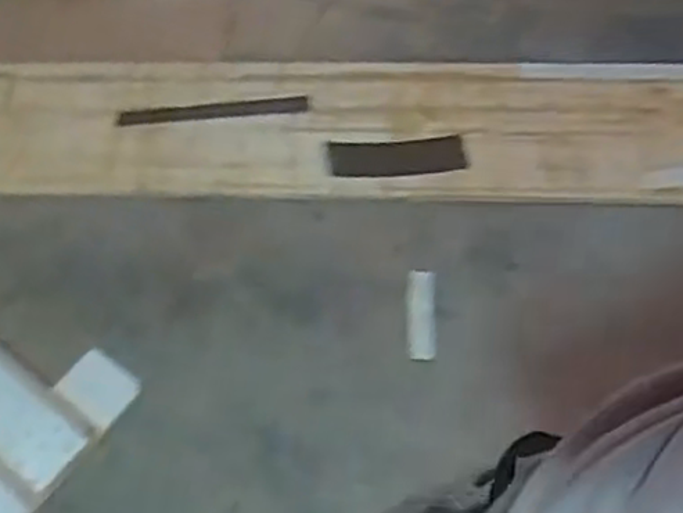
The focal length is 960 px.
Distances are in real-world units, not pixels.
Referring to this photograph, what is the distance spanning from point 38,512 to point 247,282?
508 millimetres

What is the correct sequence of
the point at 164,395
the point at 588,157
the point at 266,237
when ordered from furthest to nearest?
the point at 588,157
the point at 266,237
the point at 164,395

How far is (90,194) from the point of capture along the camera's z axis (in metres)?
1.757

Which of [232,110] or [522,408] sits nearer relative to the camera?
[522,408]

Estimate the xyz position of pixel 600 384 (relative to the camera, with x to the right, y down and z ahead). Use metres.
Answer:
(0.420, 0.207, 1.654)

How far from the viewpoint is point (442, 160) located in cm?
182.7

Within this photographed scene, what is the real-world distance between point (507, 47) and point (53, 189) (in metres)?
0.964

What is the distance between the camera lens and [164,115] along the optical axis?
1863 millimetres

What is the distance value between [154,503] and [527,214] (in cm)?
84.9

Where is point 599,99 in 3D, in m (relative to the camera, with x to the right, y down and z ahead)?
(0.512, -0.317, 1.974)

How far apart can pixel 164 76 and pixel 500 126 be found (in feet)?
2.181

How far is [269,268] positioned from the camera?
1697 millimetres

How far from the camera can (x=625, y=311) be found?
174.8 cm

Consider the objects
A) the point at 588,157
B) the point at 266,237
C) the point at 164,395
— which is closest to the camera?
the point at 164,395

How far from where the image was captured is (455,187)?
5.932ft

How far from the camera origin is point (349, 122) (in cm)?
185.7

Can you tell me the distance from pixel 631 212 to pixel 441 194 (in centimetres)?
35.6

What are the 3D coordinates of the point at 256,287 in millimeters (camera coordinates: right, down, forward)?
(-148, 54, 1683)

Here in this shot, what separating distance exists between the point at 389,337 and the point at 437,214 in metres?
0.260

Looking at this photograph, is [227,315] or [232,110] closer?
[227,315]

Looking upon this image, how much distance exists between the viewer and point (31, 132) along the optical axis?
5.943 ft

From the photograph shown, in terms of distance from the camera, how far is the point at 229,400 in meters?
1.578

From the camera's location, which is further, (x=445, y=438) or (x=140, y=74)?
(x=140, y=74)
